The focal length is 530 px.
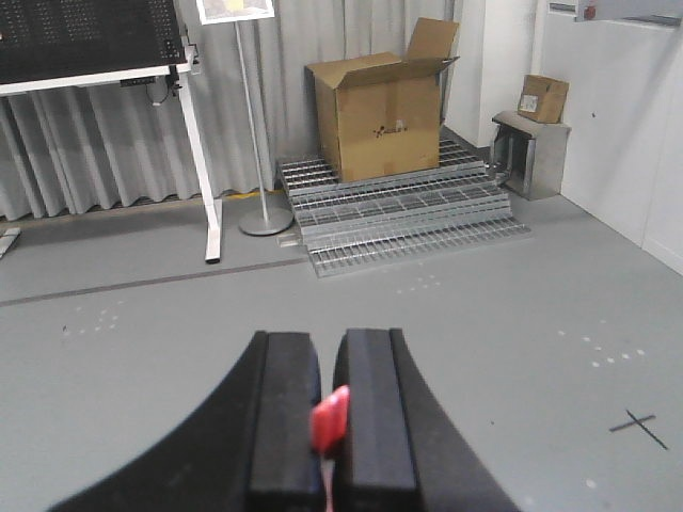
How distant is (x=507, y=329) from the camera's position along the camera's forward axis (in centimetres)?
174.5

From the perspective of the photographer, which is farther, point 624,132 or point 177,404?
point 624,132

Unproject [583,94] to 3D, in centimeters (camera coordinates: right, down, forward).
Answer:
(111.9, -60.9, 234.1)

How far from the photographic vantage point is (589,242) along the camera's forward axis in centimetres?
219.8

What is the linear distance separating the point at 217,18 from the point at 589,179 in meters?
1.752

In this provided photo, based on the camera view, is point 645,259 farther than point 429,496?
Yes

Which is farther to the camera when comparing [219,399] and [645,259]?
[645,259]

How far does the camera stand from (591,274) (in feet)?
6.540

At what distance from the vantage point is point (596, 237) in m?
2.229

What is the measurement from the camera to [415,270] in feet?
6.911

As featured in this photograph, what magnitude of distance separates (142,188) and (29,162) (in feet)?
1.781

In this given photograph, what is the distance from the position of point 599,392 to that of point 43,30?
212.6cm

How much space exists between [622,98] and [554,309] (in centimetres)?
93.1

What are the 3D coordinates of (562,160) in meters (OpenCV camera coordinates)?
(1.124, -0.346, 2.552)

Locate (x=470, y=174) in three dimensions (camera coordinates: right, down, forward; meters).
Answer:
(0.673, -0.277, 2.526)

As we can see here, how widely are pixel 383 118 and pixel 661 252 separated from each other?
1221 millimetres

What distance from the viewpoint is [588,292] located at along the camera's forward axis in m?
1.890

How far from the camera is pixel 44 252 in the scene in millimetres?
2489

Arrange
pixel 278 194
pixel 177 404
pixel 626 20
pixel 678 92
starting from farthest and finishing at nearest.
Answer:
pixel 278 194, pixel 626 20, pixel 678 92, pixel 177 404

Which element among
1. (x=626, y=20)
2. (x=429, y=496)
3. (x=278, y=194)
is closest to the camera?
(x=429, y=496)

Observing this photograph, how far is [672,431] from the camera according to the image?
1342mm

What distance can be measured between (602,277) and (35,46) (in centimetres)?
220.5

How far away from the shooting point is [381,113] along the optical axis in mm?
2314
